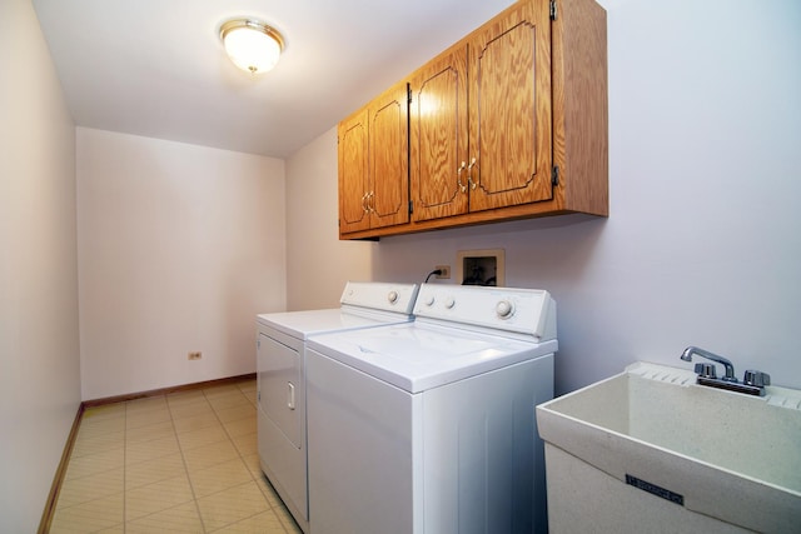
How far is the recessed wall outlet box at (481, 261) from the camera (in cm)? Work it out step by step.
Edge pixels: (456, 268), (505, 268)
True size ≈ 25.5 cm
Size in pixels = 505 - 456 = 49 px
Focal length ≈ 350 px
Depth = focal length * true size / size in pixels = 350 * 25.5 / 49 = 182.1 cm
